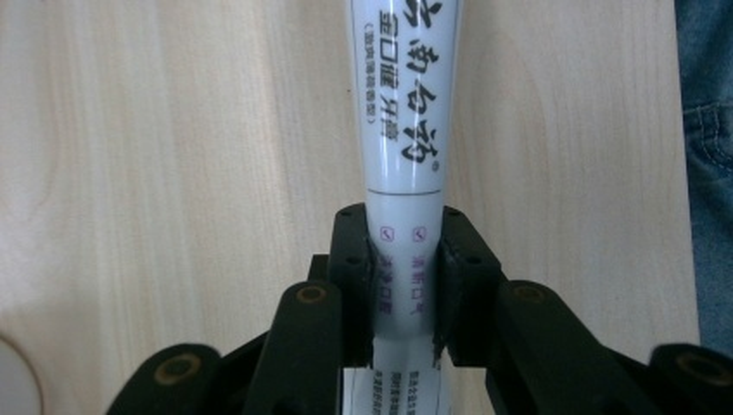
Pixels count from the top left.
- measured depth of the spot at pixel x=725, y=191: 15.8cm
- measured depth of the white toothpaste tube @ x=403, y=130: 6.3cm
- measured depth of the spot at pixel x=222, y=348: 15.0cm
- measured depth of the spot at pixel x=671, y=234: 13.7cm
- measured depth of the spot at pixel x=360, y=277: 6.6cm
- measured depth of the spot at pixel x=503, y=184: 14.0cm
